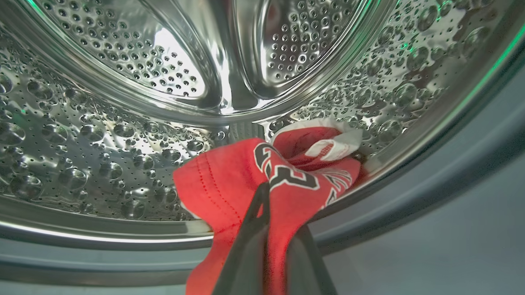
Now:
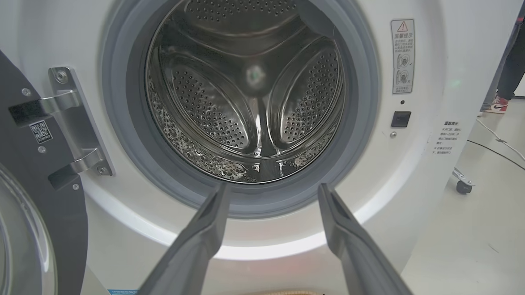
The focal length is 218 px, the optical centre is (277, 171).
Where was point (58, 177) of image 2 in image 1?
out of view
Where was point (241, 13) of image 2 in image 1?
out of view
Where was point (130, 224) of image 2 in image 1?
out of view
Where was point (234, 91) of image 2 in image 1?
out of view
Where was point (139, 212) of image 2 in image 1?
out of view
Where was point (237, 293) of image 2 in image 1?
out of view
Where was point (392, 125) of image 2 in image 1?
out of view
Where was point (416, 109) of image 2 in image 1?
out of view
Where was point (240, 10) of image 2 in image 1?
out of view
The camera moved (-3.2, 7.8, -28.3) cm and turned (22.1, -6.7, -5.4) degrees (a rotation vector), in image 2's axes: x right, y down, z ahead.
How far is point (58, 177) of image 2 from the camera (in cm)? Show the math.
Match in image 1: out of view, so can't triangulate
Estimated depth ≈ 22.2 cm
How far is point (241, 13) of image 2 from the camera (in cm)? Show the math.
Match in image 1: out of view, so can't triangulate
Estimated depth ≈ 47.3 cm
